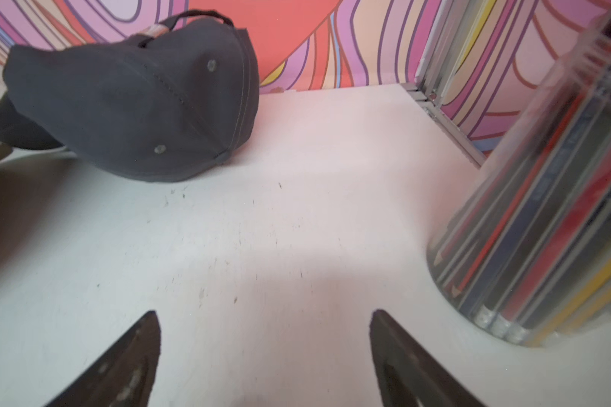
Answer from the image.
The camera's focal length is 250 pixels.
* **Euclidean distance to the navy cap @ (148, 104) from fingertips (cm):** 15
